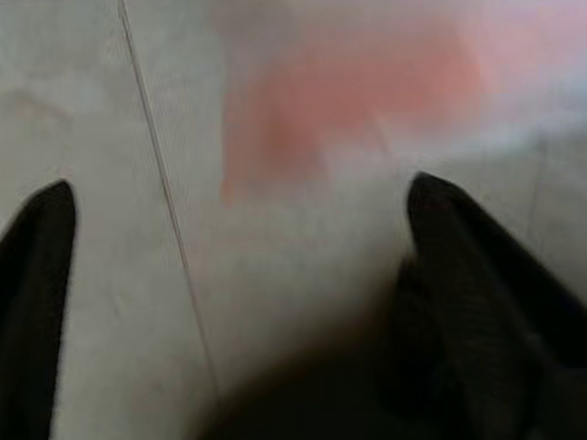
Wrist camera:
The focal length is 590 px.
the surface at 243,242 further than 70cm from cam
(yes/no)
No.
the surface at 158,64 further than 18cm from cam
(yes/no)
Yes.
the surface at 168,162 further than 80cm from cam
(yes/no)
No.
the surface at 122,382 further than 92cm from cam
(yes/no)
No.
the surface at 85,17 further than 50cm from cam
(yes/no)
No.
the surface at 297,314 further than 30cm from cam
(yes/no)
Yes.
